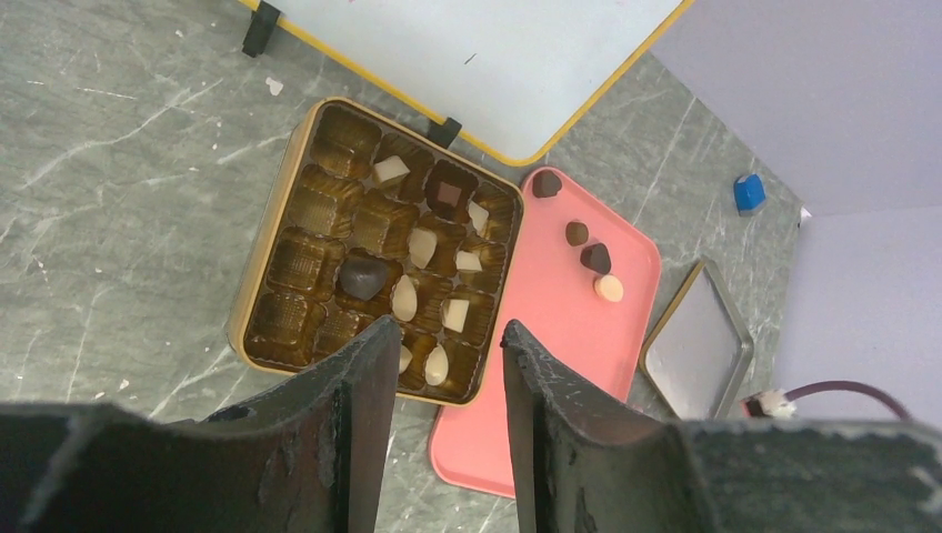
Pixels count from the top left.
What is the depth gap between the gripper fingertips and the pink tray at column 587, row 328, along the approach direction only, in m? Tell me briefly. 0.194 m or so.
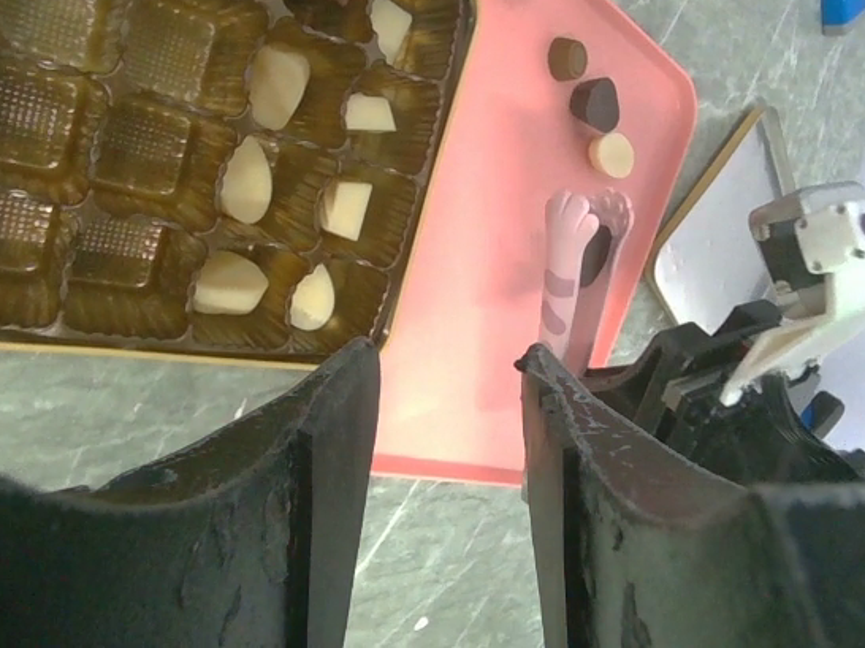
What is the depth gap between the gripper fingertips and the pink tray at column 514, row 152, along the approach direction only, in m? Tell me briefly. 0.230 m or so.
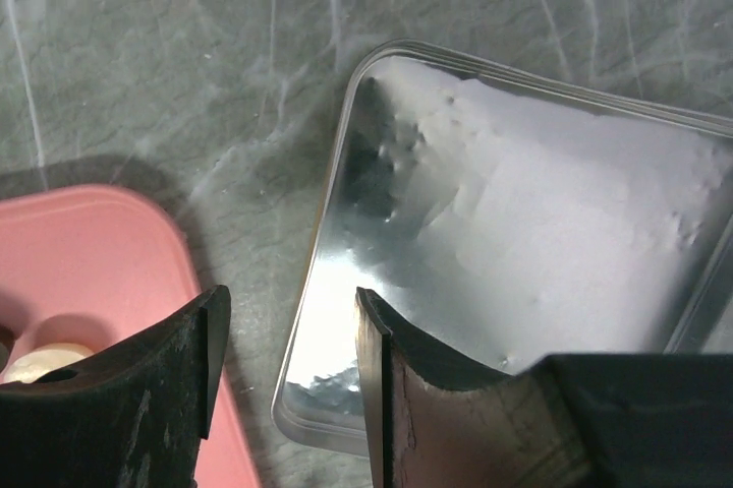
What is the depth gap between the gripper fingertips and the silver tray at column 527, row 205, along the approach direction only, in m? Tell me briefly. 0.052 m or so.
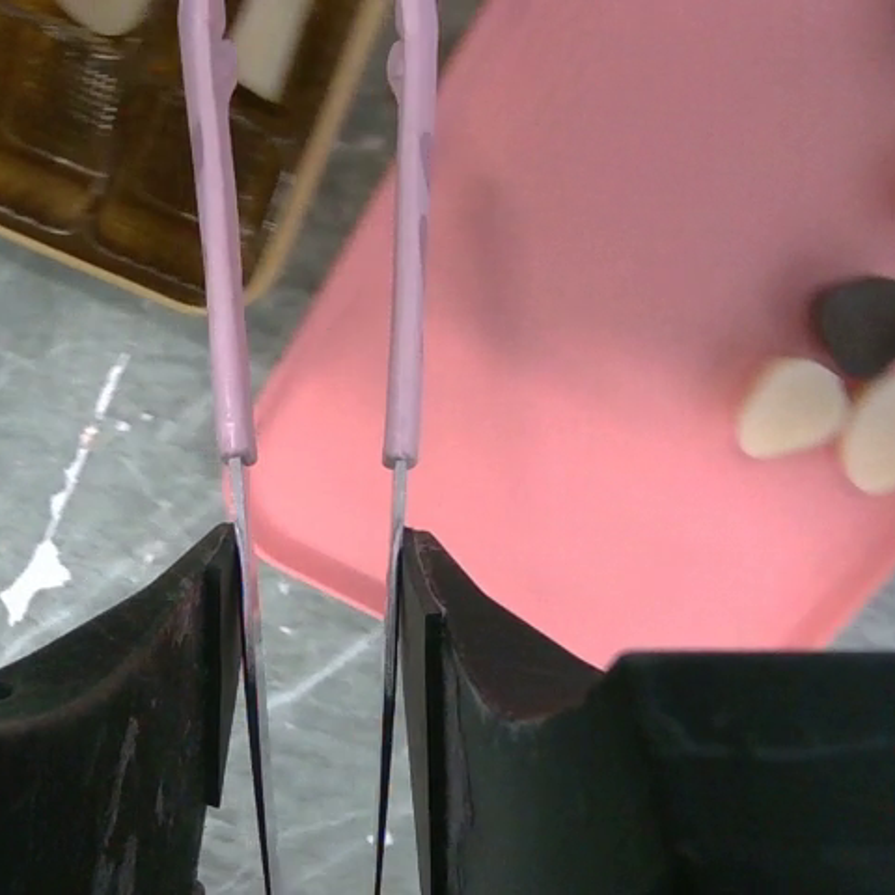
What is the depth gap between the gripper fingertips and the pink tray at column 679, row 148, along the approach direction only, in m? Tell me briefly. 0.142 m or so.
